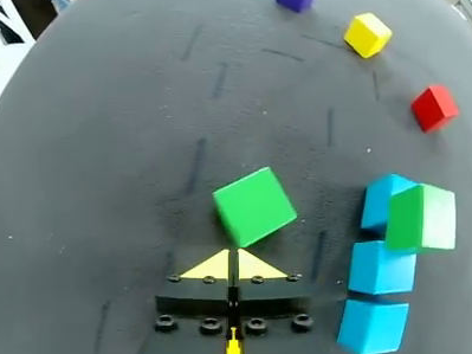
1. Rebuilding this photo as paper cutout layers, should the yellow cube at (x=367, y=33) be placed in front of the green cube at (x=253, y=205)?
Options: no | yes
no
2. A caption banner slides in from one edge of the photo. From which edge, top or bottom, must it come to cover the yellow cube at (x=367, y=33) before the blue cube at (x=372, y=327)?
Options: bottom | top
top
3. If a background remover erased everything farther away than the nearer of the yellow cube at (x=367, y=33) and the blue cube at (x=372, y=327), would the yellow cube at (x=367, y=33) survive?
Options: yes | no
no
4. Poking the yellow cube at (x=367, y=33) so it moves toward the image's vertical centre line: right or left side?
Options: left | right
right
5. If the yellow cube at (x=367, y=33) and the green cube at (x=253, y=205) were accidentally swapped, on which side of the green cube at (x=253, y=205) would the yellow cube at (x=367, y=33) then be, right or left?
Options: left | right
left
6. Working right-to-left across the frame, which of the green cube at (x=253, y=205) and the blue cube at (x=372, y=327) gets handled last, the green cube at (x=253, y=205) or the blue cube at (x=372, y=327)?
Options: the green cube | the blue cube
the green cube
